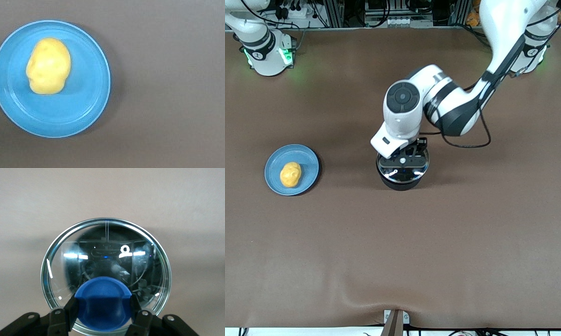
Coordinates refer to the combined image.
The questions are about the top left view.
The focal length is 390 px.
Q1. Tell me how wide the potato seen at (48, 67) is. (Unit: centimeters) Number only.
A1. 6.6

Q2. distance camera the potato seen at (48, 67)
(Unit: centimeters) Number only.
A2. 61.0

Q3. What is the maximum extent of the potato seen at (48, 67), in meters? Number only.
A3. 0.094

